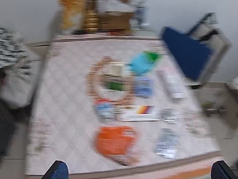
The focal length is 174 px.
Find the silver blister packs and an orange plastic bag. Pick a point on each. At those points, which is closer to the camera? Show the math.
Silver blister packs: pixel (166, 142), depth: about 59.5 cm
Orange plastic bag: pixel (115, 144), depth: about 50.4 cm
Depths: 50.4 < 59.5
Answer: orange plastic bag
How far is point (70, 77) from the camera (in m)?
0.719
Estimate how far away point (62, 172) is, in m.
0.102
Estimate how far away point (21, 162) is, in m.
1.089
